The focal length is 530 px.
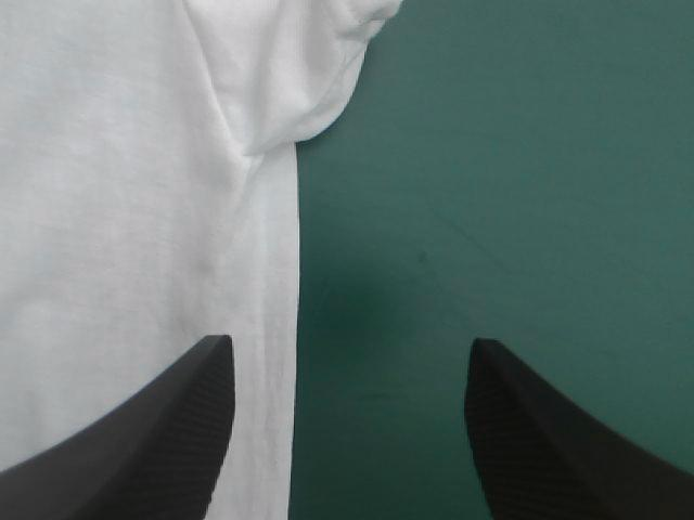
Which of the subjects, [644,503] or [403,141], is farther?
[403,141]

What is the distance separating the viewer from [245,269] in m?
0.186

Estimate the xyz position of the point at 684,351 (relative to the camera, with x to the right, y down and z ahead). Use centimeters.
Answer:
(13.3, 4.6, 21.2)

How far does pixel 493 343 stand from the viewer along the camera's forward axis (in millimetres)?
117

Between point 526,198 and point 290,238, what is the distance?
9.1 centimetres

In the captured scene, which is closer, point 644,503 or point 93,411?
point 644,503

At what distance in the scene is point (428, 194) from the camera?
199 millimetres

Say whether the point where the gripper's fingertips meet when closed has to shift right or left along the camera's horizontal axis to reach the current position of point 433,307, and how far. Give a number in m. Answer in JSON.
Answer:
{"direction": "right", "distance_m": 0.031}

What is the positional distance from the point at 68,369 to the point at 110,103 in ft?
0.299

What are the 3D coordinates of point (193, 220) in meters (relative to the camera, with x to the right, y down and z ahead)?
(-0.052, -0.005, 0.182)

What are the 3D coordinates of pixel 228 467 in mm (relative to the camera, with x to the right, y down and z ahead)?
(-41, 82, 190)

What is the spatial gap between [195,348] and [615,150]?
0.175 m

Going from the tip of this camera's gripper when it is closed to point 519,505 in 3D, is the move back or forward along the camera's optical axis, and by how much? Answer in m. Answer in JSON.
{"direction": "back", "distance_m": 0.031}

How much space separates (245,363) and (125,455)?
0.384ft

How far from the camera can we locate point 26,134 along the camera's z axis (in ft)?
0.580

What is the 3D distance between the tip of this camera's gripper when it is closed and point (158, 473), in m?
0.052

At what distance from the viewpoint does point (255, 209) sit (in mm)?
185

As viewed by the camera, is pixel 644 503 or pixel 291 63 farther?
pixel 291 63

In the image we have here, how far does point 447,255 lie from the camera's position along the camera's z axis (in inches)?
7.88

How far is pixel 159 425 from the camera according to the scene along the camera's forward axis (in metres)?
0.081

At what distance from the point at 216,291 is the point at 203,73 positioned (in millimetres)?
75

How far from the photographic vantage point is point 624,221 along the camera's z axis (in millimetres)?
208

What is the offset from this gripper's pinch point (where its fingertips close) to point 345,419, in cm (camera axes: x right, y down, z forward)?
(-0.1, 3.6, 7.4)

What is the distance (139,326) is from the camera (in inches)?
7.28

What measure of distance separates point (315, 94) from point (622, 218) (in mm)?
127
